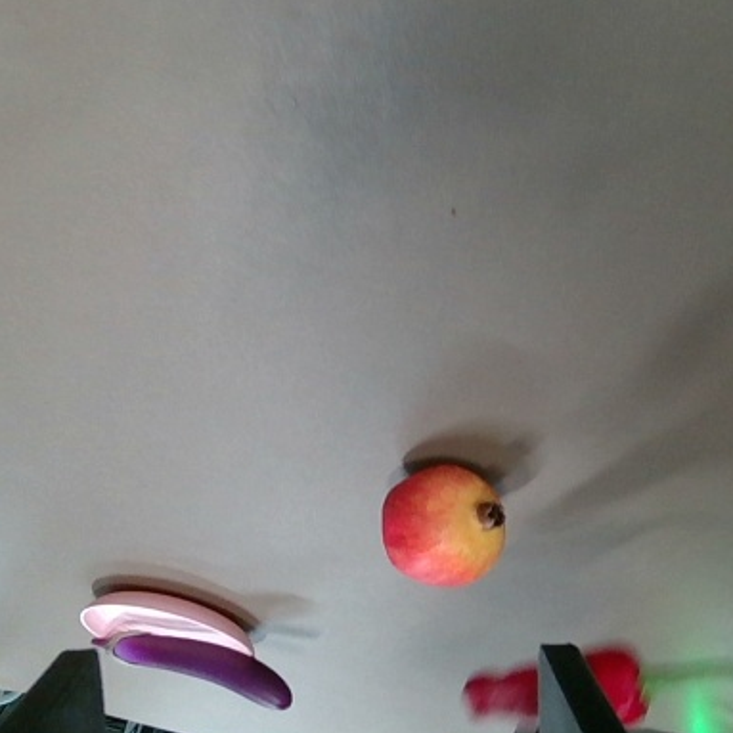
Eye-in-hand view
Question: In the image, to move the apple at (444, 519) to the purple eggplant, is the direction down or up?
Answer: down

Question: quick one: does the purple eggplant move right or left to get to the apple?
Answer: right

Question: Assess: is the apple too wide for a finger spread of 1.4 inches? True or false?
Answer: True

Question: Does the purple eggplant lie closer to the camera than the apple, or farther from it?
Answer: farther

